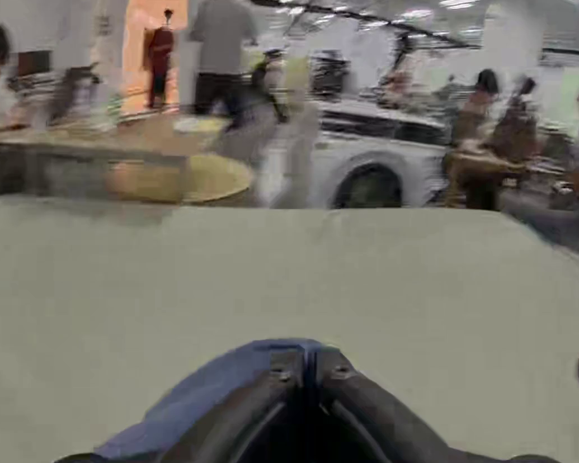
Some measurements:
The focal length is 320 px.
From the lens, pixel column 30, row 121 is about 81.2 centimetres away.
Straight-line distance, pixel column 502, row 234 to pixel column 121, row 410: 114.4 centimetres.
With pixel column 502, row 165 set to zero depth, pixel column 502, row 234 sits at -31.0 centimetres.
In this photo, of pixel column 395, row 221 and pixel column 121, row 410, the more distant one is pixel column 395, row 221.
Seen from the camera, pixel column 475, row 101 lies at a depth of 198.8 centimetres.
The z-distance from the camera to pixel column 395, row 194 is 136.5 centimetres.
